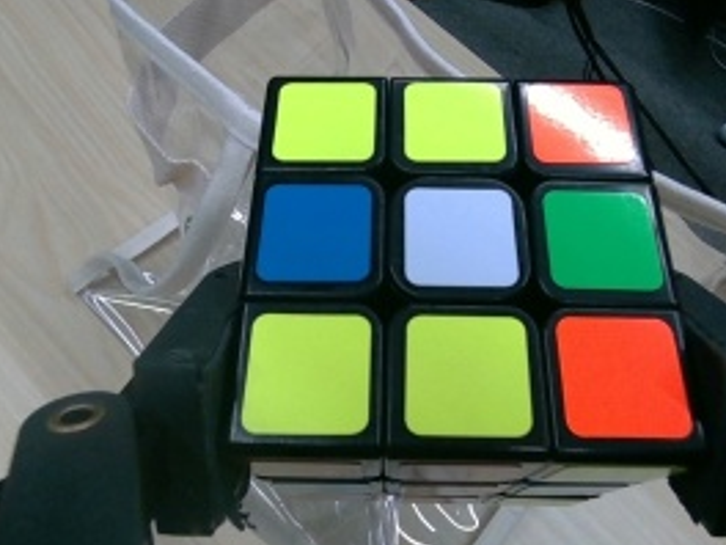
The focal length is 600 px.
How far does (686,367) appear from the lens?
0.068 metres

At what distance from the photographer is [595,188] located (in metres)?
0.078

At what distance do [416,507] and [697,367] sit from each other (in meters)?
0.247

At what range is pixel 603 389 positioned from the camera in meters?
0.066

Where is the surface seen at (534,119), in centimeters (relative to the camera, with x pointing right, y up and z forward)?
(2.4, 2.2, 8.3)

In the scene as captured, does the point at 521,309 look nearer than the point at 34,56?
Yes

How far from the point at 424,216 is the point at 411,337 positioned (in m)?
0.017

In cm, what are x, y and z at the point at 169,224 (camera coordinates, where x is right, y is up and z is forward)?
(-11.4, 2.9, 35.7)

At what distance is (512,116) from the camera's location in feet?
0.274

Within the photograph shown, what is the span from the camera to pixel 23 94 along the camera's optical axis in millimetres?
392

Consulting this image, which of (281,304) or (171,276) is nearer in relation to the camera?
(281,304)

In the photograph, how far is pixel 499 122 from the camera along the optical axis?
83 millimetres

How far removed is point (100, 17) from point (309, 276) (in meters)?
0.453

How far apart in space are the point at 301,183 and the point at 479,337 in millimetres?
31

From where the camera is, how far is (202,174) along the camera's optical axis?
0.698ft

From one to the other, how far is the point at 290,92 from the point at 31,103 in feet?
1.226

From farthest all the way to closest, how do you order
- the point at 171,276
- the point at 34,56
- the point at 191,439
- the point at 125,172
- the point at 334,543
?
the point at 34,56, the point at 125,172, the point at 334,543, the point at 171,276, the point at 191,439

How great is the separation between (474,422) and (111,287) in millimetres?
304

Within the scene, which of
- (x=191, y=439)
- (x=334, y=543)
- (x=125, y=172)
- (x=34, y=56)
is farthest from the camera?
(x=34, y=56)

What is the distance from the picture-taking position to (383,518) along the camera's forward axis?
28.9cm

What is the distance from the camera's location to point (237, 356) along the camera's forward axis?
71 mm

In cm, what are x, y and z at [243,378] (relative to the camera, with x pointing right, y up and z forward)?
(-1.4, -1.2, 6.9)

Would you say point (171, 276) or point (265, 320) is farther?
point (171, 276)
